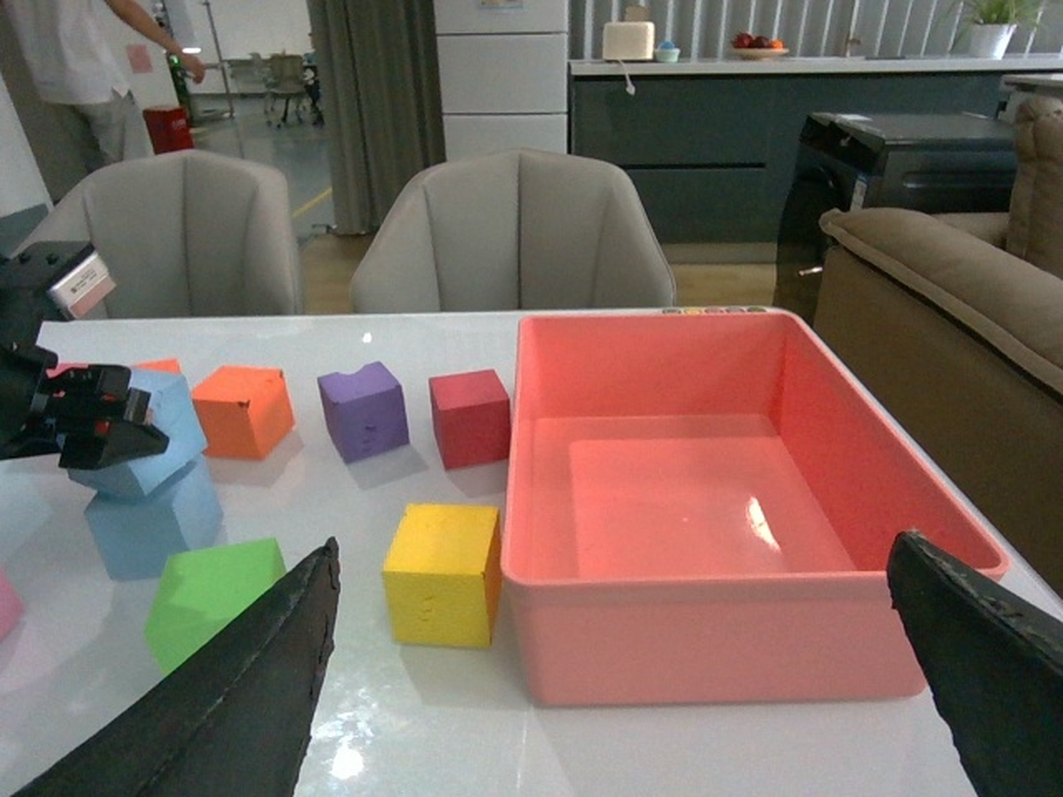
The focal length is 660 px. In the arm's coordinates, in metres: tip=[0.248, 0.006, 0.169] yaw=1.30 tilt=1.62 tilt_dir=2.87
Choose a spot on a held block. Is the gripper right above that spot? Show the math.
Held block: at (178, 427)
Going straight down, the gripper lands: below the picture
Gap right in the picture ≈ -0.247 m
Gap up in the picture ≈ 0.298 m
Picture right, in the arm's axes = (cos(yaw), sin(yaw)) = (cos(1.30), sin(1.30)) = (0.267, 0.964)
Picture up, in the arm's axes = (-sin(yaw), cos(yaw)) = (-0.964, 0.267)
Move = gap right × picture right + gap up × picture up = -0.247 × (0.267, 0.964) + 0.298 × (-0.964, 0.267) = (-0.353, -0.159) m
Target = tip + move = (0.248, 0.006) + (-0.353, -0.159) = (-0.105, -0.153) m
Distance to move = √((-0.353)² + (-0.159)²) = 0.387 m
Lined up (within 0.02 m)? 0.387 ≥ 0.02, so no
